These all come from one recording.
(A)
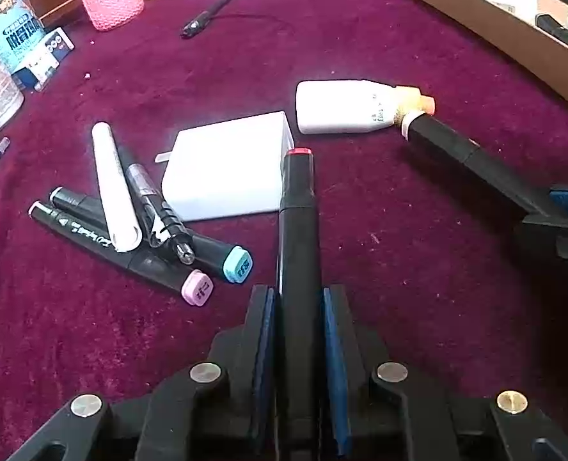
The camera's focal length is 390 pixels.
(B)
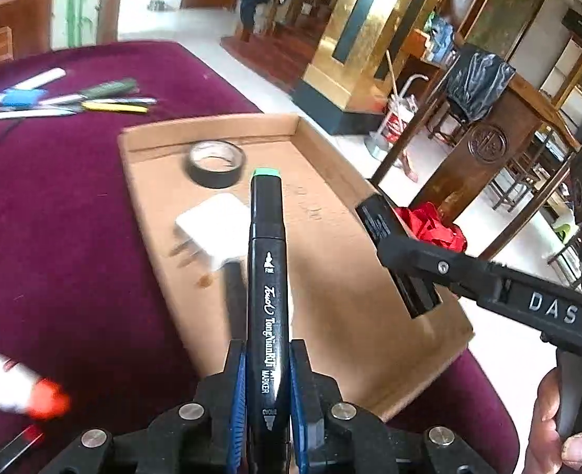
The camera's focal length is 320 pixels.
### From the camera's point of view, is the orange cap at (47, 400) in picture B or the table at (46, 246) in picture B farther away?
table

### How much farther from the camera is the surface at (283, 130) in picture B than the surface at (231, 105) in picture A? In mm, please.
123

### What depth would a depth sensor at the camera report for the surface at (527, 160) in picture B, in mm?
2362

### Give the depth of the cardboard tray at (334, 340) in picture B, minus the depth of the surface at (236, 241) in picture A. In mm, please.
55

